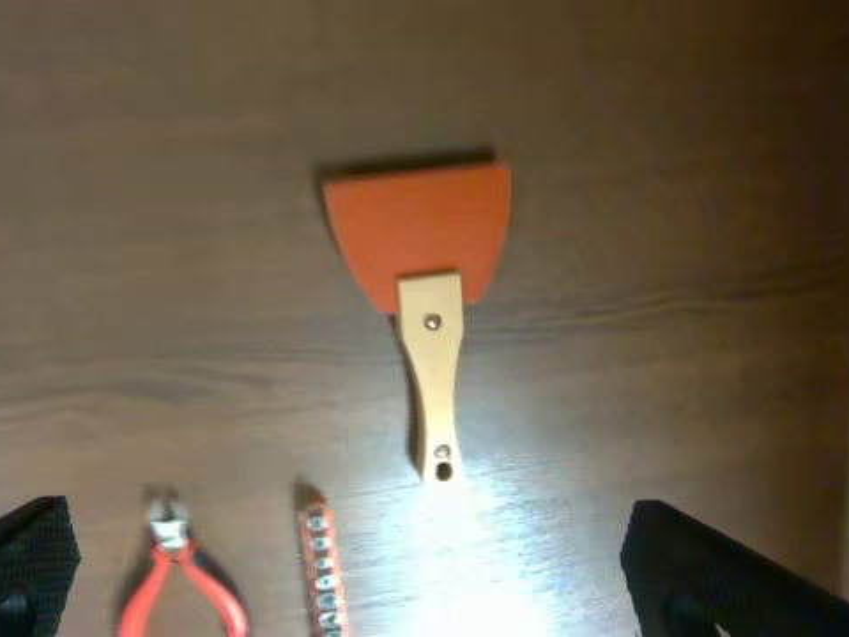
So if I just push forward from here, do I pass within 40 mm of the wooden handle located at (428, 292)? Return a boolean.
False
I need to center on the red pliers. Shift left or right?
left
What's the approach-axis offset to the wooden handle from the fingertips in millimeters?
212
Depth to the red pliers, please. Measure in millimeters.
318
